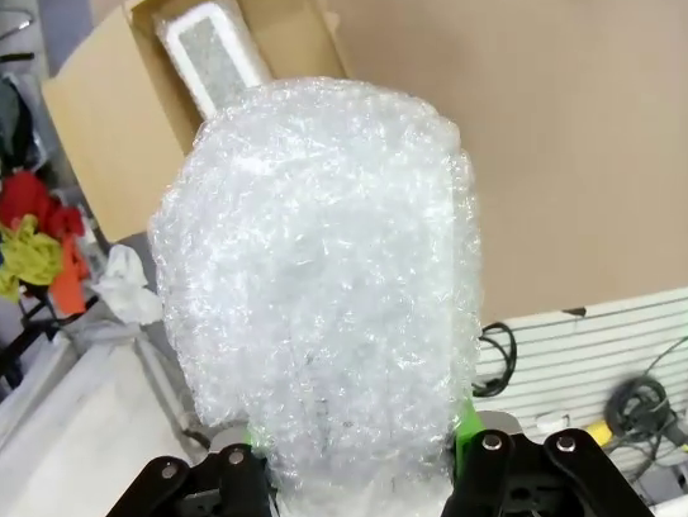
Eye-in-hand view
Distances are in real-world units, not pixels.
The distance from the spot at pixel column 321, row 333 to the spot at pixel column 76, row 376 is 1852 millimeters.
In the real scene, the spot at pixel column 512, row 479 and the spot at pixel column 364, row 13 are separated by 482 millimeters, point to point.
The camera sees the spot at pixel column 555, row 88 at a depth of 463 millimeters.
